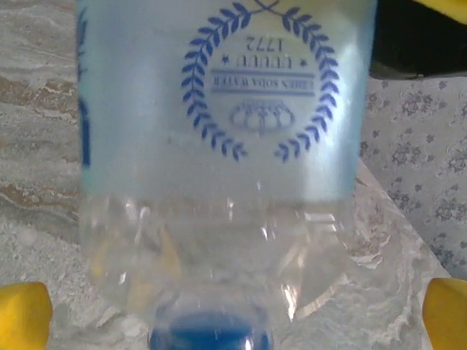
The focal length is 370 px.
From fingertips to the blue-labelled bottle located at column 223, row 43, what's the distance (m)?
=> Around 0.062 m, I'd say.
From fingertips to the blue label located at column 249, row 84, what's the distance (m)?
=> Around 0.055 m, I'd say.
